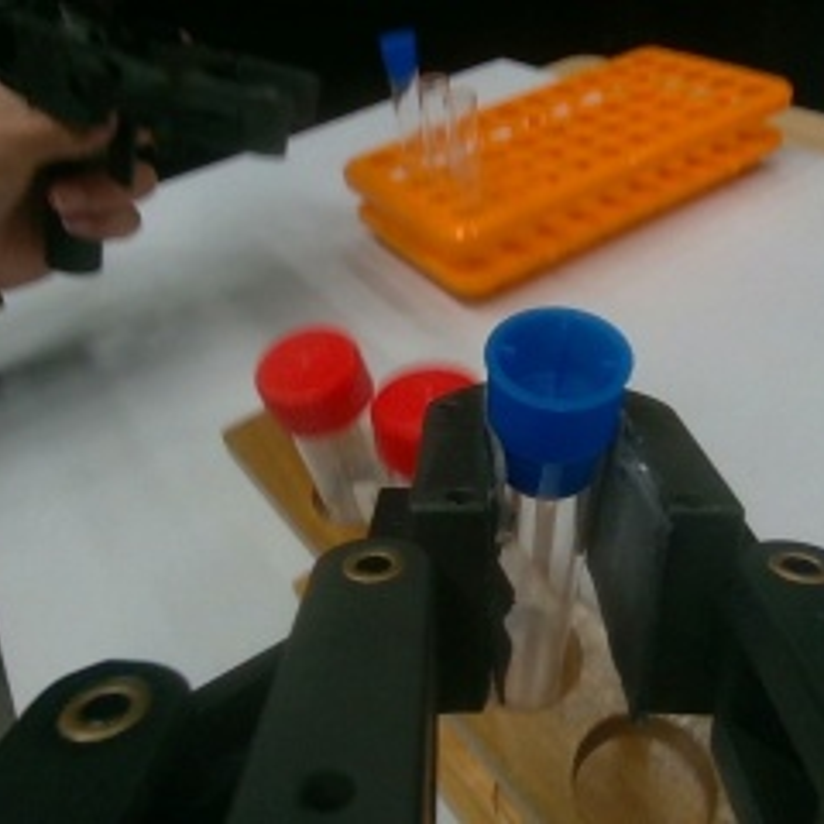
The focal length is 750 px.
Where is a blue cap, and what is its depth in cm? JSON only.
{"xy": [396, 42], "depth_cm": 34.7}
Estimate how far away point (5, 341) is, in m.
0.42
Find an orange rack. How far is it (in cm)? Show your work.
Position in the image: (623, 139)
Endpoints: (381, 241), (789, 86)
Size in the image = √((789 − 381)² + (241 − 86)²) = 436 px
Physical size ≈ 25.1 cm
Distance from the camera = focal length × physical size ÷ size in the image = 750 × 25.1 ÷ 436 = 43.2 cm
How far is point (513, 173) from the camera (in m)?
0.39
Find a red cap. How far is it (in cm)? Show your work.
Position in the image: (317, 386)
Endpoints: (265, 406), (360, 358)
Size in the image = √((360 − 265)² + (406 − 358)²) = 106 px
Physical size ≈ 2.0 cm
Distance from the camera = focal length × physical size ÷ size in the image = 750 × 2.0 ÷ 106 = 14.2 cm
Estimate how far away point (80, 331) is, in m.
0.42
